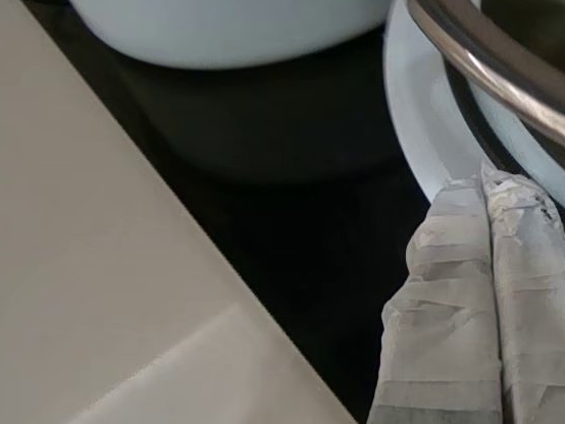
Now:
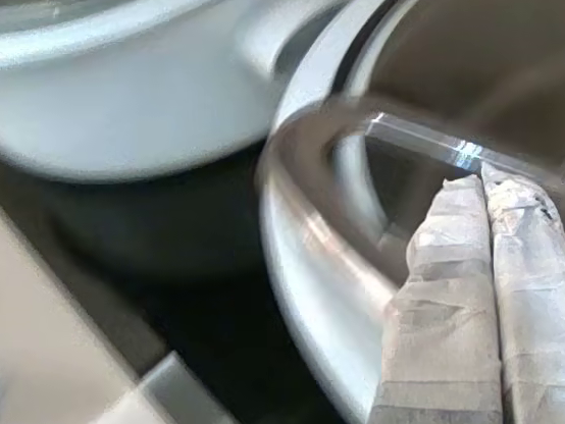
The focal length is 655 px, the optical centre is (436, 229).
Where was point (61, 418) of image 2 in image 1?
[142, 284]
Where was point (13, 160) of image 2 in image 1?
[106, 48]
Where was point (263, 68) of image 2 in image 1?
out of view
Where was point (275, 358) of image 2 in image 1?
[355, 243]
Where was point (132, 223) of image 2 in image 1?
[218, 111]
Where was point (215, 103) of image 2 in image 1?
out of view
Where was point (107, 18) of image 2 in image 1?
out of view
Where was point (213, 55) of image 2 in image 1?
out of view
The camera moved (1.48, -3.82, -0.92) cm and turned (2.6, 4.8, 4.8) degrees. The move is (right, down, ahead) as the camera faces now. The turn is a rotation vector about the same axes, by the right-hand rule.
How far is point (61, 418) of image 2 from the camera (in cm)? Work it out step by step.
In image 1: (142, 284)
Lens distortion: small
Without the rotation = (142, 284) rotated by (-2.6, -4.8, -4.8) degrees = (79, 345)
Disparity in y = 345 - 418 = -73 px
Pixels from centre = 345 - 229 = 116 px
Depth = (focal length * move down - pixels from centre * move ahead) / disparity = (655 * (-3.82) - 116 * (-0.92)) / (-73) = (-2502.1 - (-106.72)) / (-73) = -2395.38 / (-73) = 32.8 cm
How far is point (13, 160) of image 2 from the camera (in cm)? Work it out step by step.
In image 1: (106, 48)
Lens distortion: too large to triangulate
Estimated depth ≈ 45.1 cm
